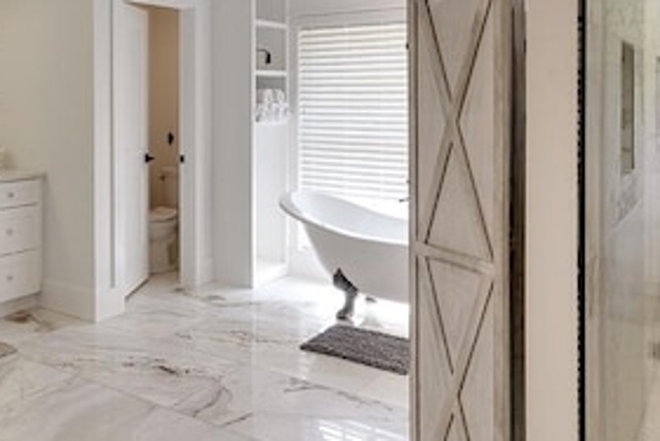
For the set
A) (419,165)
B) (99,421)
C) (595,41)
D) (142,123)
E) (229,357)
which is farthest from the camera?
(142,123)

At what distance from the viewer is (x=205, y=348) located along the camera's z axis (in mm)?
4184

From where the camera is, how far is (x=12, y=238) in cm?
448

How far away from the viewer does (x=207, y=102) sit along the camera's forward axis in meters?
5.26

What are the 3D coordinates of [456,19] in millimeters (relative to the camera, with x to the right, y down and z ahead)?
(376, -611, 2147)

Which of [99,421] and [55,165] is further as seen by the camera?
[55,165]

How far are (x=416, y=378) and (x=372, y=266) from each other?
1.97 m

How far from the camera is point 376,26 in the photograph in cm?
524

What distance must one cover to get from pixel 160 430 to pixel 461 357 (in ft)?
5.01

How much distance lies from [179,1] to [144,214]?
165 centimetres

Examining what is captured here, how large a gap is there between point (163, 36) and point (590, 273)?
199 inches

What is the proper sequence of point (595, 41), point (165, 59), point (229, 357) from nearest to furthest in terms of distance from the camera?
point (595, 41), point (229, 357), point (165, 59)

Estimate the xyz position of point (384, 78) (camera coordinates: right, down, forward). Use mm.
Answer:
(384, -1068, 5274)

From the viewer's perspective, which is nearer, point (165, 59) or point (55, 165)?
point (55, 165)

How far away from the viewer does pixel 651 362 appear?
236cm

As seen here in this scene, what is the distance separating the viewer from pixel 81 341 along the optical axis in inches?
166

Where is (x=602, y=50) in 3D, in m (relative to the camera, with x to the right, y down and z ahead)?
(0.72, -0.46, 1.96)

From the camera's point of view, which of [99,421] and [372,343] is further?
[372,343]

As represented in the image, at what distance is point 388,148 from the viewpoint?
5339mm

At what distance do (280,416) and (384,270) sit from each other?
1316 mm

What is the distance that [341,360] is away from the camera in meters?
4.11

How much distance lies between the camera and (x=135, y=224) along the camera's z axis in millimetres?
5229

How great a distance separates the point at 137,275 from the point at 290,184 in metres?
1.42
